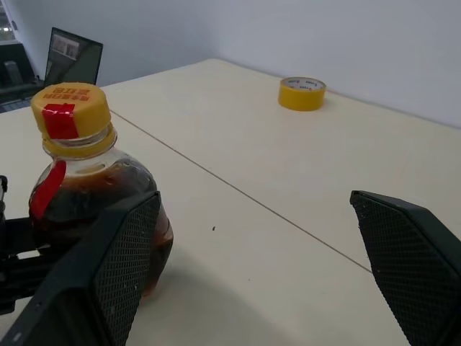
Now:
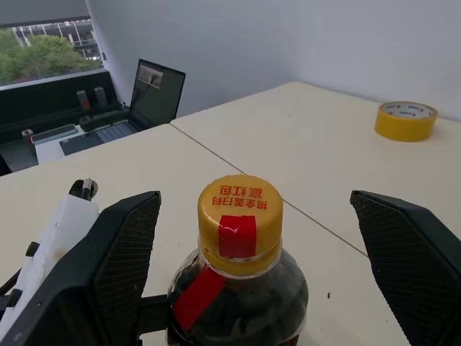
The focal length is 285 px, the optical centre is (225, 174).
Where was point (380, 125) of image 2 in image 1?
[282, 97]
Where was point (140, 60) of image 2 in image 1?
[53, 29]
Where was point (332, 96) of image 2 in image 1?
[247, 73]
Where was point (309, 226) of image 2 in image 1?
[206, 179]
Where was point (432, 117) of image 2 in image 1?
[322, 90]
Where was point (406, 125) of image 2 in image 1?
[301, 96]
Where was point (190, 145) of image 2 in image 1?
hidden
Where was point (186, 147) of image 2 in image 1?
hidden
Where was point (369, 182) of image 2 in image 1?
[264, 143]
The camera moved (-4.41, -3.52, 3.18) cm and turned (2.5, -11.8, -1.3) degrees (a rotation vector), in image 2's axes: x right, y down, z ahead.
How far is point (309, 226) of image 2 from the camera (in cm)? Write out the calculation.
Match in image 1: (206, 179)
Lens distortion: small
Corrected for the turn = (206, 179) rotated by (-2.5, 11.8, 1.3) degrees = (265, 192)
Disparity in x = 265 - 309 = -44 px
Pixels from centre = 265 - 225 = 40 px
Depth = (focal length * move right - pixels from centre * move ahead) / disparity = (285 * (-4.41) - 40 * 3.18) / (-44) = (-1256.85 - 127.2) / (-44) = -1384.05 / (-44) = 31.5 cm
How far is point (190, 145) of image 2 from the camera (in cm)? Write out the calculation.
Match in image 1: hidden, so can't triangulate
Estimated depth ~ 49.2 cm
